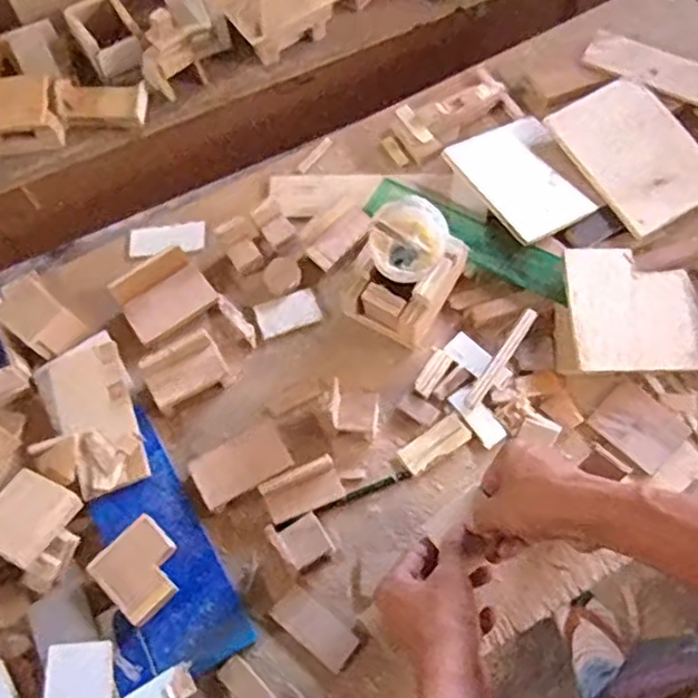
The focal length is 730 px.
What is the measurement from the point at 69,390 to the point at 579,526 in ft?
1.510

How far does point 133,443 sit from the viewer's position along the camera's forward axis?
2.149 ft

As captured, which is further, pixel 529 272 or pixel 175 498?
pixel 529 272

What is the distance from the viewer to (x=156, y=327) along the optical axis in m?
0.714

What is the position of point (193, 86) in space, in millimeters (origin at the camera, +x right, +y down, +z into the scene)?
(-171, -289, 807)

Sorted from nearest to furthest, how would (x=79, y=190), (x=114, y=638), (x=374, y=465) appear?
(x=114, y=638)
(x=374, y=465)
(x=79, y=190)

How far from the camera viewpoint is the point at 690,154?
748 millimetres

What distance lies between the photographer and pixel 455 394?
0.684 m

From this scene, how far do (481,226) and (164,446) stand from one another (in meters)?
0.371

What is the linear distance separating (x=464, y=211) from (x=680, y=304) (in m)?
0.228

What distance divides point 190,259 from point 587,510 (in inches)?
17.85

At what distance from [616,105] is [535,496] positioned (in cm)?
46.7

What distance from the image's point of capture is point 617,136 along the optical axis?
0.758 m

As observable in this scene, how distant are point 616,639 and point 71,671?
3.295 feet

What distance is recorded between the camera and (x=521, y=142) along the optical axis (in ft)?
2.508

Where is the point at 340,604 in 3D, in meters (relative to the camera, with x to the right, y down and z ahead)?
(-0.007, 0.216, 0.619)

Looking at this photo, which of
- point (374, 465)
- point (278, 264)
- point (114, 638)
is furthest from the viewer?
point (278, 264)

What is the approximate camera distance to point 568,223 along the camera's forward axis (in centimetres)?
73.1

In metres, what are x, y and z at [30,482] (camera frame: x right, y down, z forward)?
(-0.268, 0.112, 0.617)

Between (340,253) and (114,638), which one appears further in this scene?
(340,253)

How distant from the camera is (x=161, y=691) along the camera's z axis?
566 mm

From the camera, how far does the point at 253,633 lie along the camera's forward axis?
1.995 ft

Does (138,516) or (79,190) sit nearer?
(138,516)
